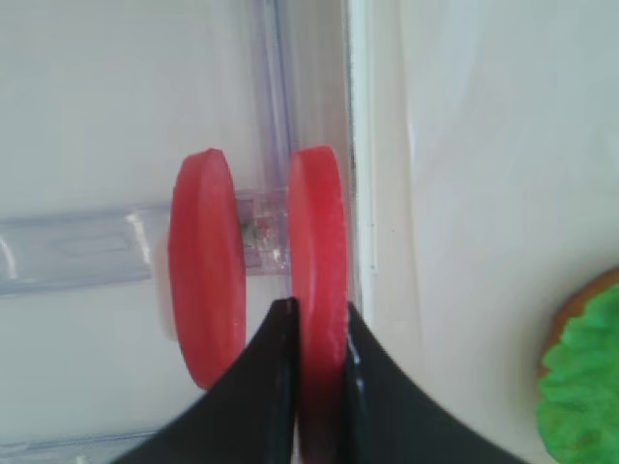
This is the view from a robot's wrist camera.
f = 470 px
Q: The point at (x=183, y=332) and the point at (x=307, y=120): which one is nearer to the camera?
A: I'd say the point at (x=183, y=332).
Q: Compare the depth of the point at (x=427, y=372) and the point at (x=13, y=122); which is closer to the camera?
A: Closer: the point at (x=13, y=122)
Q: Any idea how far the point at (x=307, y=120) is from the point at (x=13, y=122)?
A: The distance is about 11.4 cm.
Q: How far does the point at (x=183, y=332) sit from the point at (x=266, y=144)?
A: That's roughly 9.0 cm.
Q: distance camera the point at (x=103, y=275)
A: Roughly 20.8 cm.
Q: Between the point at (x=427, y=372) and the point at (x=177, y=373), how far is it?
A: 12.0 cm
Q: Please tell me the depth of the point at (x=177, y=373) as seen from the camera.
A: Estimated at 22.5 cm.
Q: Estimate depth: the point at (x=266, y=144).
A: Approximately 19.2 cm.
